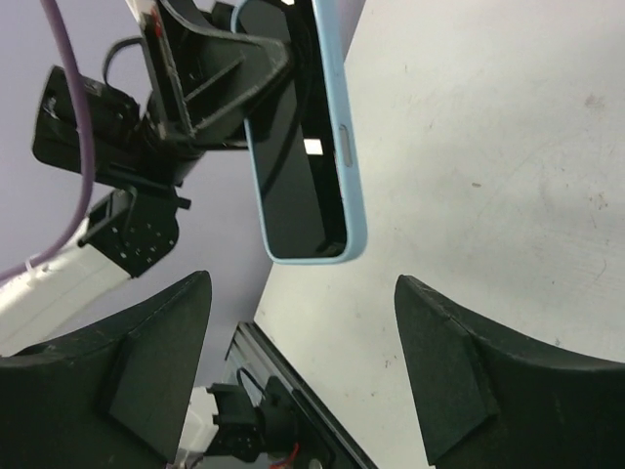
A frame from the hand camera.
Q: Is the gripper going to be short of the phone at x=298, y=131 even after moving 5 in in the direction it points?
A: no
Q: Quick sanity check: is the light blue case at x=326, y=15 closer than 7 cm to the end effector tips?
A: no
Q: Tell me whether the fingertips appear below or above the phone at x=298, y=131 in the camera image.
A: below
